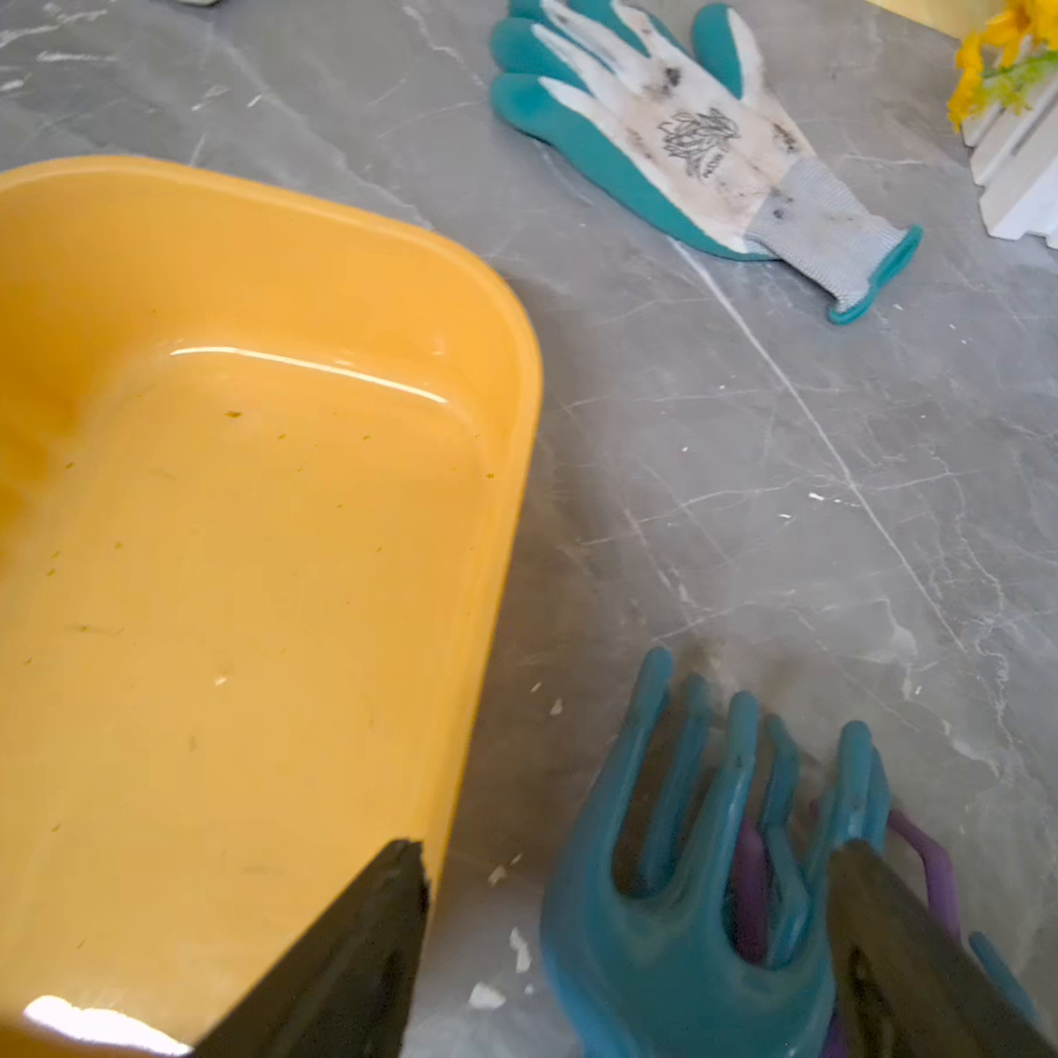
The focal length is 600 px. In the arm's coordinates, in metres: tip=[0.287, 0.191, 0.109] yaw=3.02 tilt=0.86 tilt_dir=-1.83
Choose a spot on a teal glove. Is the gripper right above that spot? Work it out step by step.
Teal glove: at (674, 126)
Going straight down, the gripper lands at: (569, 836)
Offset right in the image ~ 0.040 m
Offset up in the image ~ 0.286 m
Image right, in the arm's axes = (cos(yaw), sin(yaw)) = (cos(3.02), sin(3.02)) = (-0.993, 0.121)
Image up, in the arm's axes = (-sin(yaw), cos(yaw)) = (-0.121, -0.993)
Move = offset right * image right + offset up * image up = 0.040 * (-0.993, 0.121) + 0.286 * (-0.121, -0.993) = (-0.074, -0.279) m
New position = tip + move = (0.287, 0.191) + (-0.074, -0.279) = (0.213, -0.088) m
Distance to move = sqrt((-0.074)**2 + (-0.279)**2) = 0.289 m
Lined up (within 0.02 m)? 0.289 >= 0.02, so no
